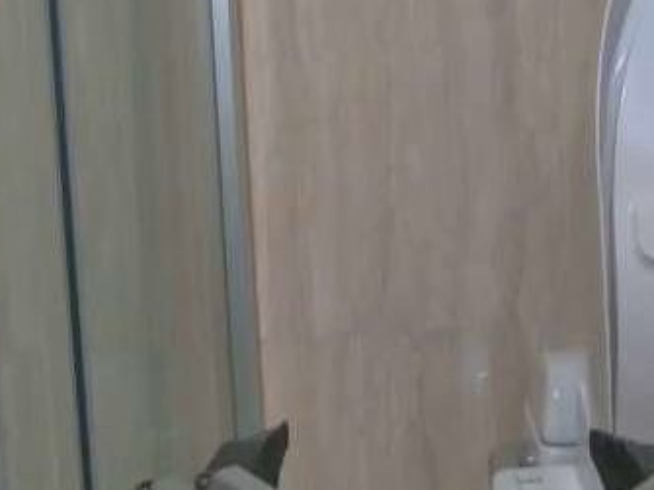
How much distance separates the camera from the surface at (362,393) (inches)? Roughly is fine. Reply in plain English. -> The surface at (362,393) lies at roughly 33 inches from the camera.
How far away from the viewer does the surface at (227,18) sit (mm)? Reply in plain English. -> Seen from the camera, the surface at (227,18) lies at a depth of 818 millimeters.
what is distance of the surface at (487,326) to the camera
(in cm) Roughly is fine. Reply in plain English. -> From where the picture was taken, the surface at (487,326) is about 81 centimeters away.
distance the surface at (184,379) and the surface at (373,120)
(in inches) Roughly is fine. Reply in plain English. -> From the surface at (184,379) to the surface at (373,120) it is 13 inches.
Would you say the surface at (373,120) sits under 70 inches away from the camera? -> yep
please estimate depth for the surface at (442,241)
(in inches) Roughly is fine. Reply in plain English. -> Seen from the camera, the surface at (442,241) lies at a depth of 32 inches.
